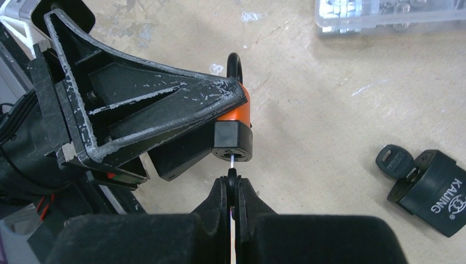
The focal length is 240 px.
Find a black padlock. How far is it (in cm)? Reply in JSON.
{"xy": [429, 192], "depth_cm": 18.7}
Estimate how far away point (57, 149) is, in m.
0.115
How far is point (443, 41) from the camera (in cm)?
21.5
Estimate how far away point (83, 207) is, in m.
0.297
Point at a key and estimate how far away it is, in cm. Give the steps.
Location: (393, 159)
Endpoints: (385, 174), (405, 149)
Span in the image = sqrt((405 - 385)^2 + (174 - 149)^2) = 32 px
Physical span: about 2.7 cm
Distance from the camera = focal length * physical span / span in the image = 240 * 2.7 / 32 = 20.2 cm
